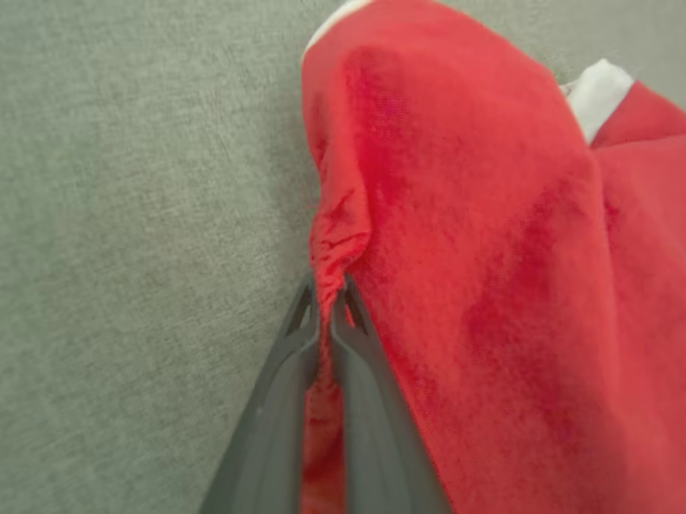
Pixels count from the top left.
[request] Camera distance of pixel (115, 402)?
[1] 16.8 cm
[2] 11.7 cm
[3] 8.2 cm
[reply] 3
[request] Along the viewing direction, how far away is pixel (54, 306)?
[1] 4.5 cm
[2] 8.0 cm
[reply] 2
[request] How far does the camera sit from pixel (68, 53)?
[1] 17.7 cm
[2] 9.3 cm
[3] 4.9 cm
[reply] 2
[request] Say the depth of pixel (27, 266).
[1] 14.4 cm
[2] 8.0 cm
[reply] 2
[request] Can you tell how far pixel (43, 240) is from the camera?
[1] 8.2 cm
[2] 3.1 cm
[3] 2.0 cm
[4] 5.1 cm
[reply] 1
